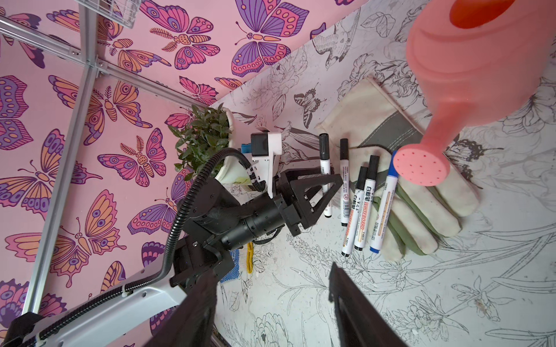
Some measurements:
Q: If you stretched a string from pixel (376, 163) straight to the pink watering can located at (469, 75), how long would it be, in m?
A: 0.145
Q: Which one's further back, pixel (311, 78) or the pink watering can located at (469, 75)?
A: pixel (311, 78)
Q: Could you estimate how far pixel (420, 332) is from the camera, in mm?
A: 242
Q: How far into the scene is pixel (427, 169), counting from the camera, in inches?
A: 6.7
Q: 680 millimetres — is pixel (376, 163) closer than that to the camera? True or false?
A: True.
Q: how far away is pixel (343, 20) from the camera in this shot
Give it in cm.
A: 40.4
